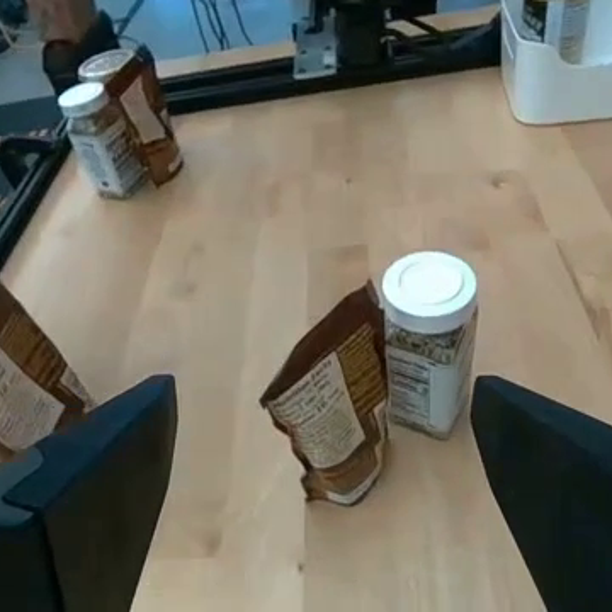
### Suppose a tracker confused the two and placed the white-lidded jar located at (x=429, y=281) at the brown sachet located at (x=323, y=398)'s location. In the image, is its error toward the right or left?
left

### In an unmirrored copy of the camera image, which side of the brown sachet located at (x=323, y=398) would the white-lidded jar located at (x=429, y=281) appear on: right or left?
right

### If y increases upward from the bottom of the image, is the y of the white-lidded jar located at (x=429, y=281) minus the y of the brown sachet located at (x=323, y=398) positive or negative?
positive

